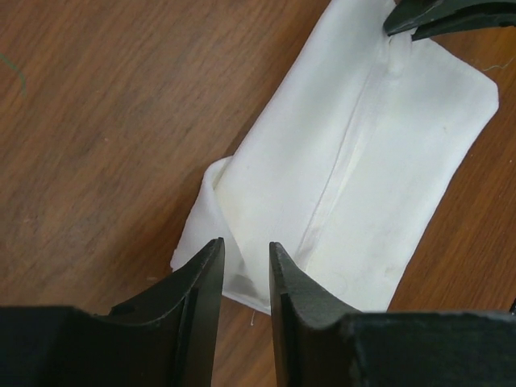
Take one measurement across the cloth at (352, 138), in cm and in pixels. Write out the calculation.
Real size ≈ 22.8 cm
Endpoints: (258, 308), (410, 35)
Size in pixels = √((410 − 258)² + (308 − 35)²) = 312 px
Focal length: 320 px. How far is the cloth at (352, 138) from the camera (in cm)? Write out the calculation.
Distance = focal length × real size ÷ size in pixels = 320 × 22.8 ÷ 312 = 23.4 cm
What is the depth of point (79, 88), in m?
0.19
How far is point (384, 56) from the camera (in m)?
0.24
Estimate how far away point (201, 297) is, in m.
0.09
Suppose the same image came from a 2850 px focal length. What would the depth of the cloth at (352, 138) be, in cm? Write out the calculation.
Distance = focal length × real size ÷ size in pixels = 2850 × 22.8 ÷ 312 = 208.3 cm
